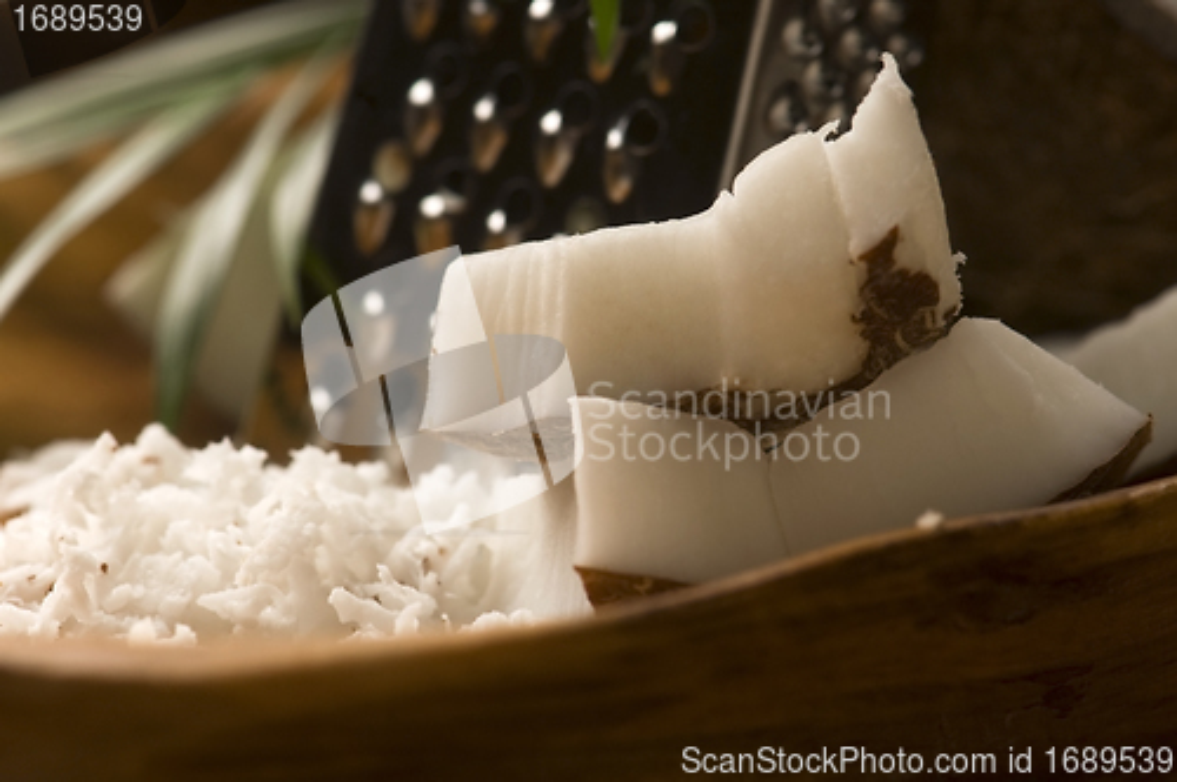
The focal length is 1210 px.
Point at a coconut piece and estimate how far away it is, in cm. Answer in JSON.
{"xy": [848, 462], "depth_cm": 15.1}
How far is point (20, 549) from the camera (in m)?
0.176
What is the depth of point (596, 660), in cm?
11.5
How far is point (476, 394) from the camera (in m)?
0.155
